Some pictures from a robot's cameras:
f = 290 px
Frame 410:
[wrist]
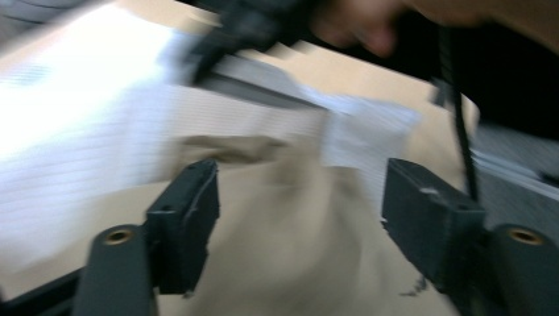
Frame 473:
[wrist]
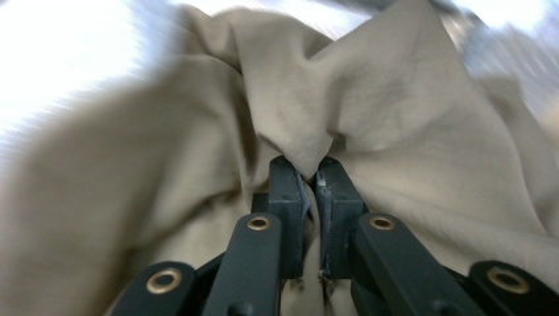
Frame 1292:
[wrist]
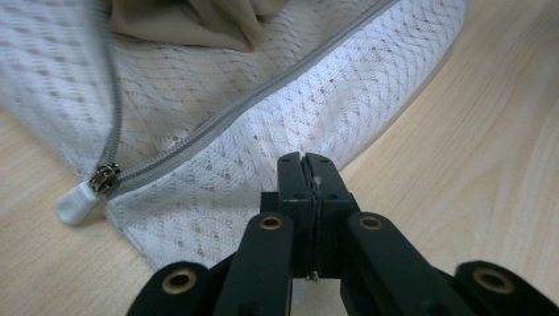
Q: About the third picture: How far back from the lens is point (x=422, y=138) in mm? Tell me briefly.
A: 135 millimeters.
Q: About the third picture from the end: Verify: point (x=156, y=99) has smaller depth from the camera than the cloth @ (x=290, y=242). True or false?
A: false
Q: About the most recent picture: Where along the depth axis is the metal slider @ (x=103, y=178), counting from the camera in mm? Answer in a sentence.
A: That's 88 millimeters.
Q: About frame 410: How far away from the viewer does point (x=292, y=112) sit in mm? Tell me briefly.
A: Looks like 325 millimeters.
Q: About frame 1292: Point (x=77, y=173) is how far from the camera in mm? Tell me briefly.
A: 93 millimeters.
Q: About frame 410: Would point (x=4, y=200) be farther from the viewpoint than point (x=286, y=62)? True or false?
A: false
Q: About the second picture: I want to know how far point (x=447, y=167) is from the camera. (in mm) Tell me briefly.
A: Somewhere near 117 millimeters.
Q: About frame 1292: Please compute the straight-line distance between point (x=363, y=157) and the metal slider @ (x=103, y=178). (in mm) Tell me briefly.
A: Looks like 93 millimeters.
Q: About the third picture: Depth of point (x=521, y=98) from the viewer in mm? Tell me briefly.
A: 155 millimeters, roughly.
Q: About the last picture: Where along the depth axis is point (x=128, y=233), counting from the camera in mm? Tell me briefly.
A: 88 millimeters from the camera.
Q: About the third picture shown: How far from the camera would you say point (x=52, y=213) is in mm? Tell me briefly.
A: 100 millimeters from the camera.
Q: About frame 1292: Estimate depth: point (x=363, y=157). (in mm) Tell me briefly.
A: About 116 millimeters from the camera.
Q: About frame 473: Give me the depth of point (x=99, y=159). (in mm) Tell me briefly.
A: Maybe 120 millimeters.
